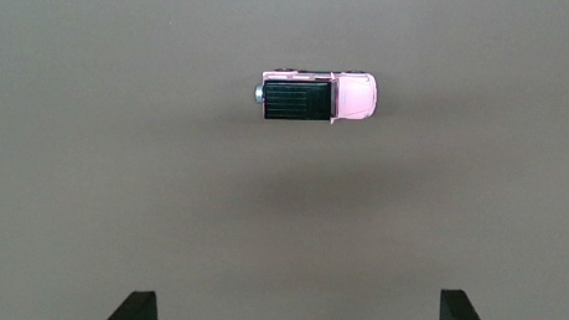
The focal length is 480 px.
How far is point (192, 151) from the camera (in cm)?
56.8
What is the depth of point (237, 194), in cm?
57.9
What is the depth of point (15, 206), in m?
0.58
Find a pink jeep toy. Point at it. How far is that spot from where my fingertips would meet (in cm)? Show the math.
Where the fingertips would meet: at (299, 300), depth ≈ 16.4 cm
Pink jeep toy: at (289, 93), depth ≈ 49.7 cm
Forward = object depth - fingertip depth = 49.7 - 16.4 = 33.3 cm
Right of the fingertips ≈ -3.1 cm
Down from the fingertips ≈ -8.8 cm
Straight-line distance = √(forward² + right² + down²) = √(33.3² + (-3.1)² + (-8.8)²) = 34.6 cm
